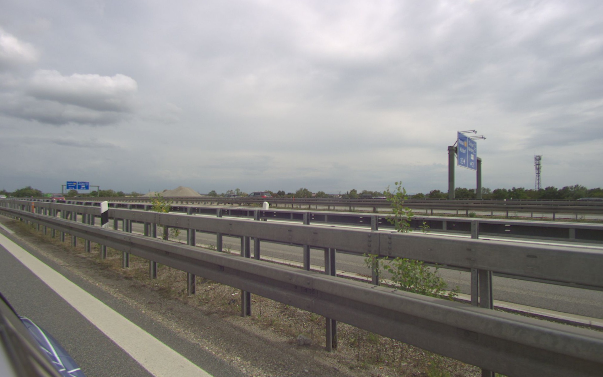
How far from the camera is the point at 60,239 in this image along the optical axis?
959 centimetres

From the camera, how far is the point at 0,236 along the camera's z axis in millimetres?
10405

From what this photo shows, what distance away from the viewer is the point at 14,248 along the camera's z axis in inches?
327

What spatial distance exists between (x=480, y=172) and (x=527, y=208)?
3581 centimetres

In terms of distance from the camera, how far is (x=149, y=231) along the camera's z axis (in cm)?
1210

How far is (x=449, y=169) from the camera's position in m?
37.2

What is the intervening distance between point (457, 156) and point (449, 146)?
165 cm

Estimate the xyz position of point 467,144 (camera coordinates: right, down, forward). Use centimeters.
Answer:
(2253, -543, 4135)

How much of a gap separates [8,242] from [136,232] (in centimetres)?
337

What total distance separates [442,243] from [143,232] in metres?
10.4

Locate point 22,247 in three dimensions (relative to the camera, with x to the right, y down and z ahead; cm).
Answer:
(-734, 157, 839)

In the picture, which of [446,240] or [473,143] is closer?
[446,240]

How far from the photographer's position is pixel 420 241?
906cm

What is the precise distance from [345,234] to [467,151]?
123 ft

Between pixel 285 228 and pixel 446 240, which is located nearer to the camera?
pixel 446 240

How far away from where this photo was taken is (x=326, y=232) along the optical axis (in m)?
11.4

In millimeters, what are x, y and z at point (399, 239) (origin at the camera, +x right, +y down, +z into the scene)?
(3100, 1539, 9450)

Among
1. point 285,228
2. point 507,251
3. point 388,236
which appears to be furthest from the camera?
point 285,228

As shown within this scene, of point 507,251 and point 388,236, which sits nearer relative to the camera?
point 507,251

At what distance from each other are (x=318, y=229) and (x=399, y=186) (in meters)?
8.29

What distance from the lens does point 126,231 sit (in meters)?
11.0

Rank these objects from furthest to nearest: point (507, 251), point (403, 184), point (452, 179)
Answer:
1. point (452, 179)
2. point (507, 251)
3. point (403, 184)

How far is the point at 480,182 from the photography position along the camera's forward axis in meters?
48.0
